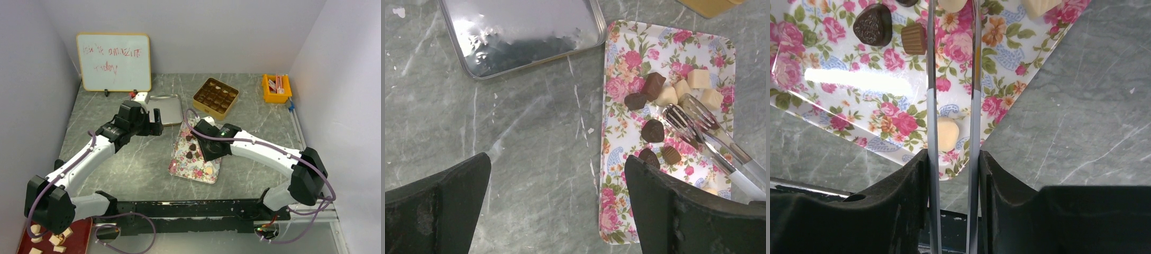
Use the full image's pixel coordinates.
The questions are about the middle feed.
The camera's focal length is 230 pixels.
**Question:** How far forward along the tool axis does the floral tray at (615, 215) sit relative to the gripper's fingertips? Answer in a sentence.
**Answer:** Along the tool axis, the floral tray at (615, 215) sits beyond the tool tip by 3.0 centimeters.

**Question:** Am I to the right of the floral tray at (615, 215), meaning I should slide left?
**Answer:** nope

